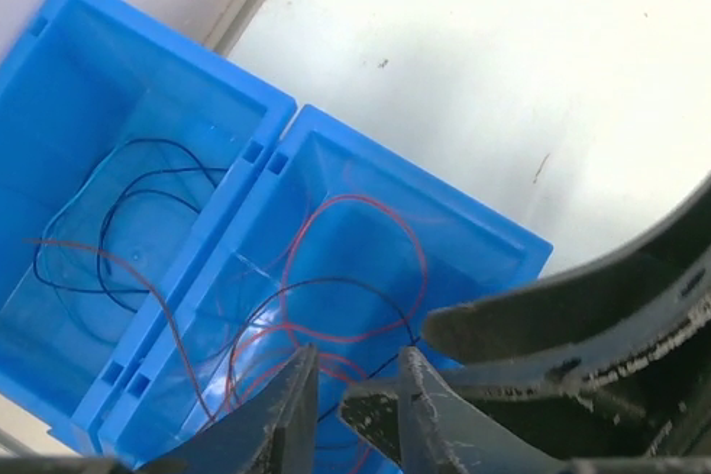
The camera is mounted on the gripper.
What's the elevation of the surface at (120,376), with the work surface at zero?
Its height is 111 mm.
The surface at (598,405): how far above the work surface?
It's 273 mm up.
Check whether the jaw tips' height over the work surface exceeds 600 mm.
no
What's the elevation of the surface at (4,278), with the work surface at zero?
Its height is 20 mm.
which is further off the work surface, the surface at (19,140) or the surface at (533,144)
It's the surface at (19,140).
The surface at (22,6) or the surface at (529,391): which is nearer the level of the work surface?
It's the surface at (22,6).
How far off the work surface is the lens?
It's 399 mm up.
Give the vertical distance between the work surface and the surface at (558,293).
Its height is 202 mm.
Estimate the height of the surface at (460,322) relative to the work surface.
Its height is 178 mm.
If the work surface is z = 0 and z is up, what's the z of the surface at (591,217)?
Its height is 0 mm.
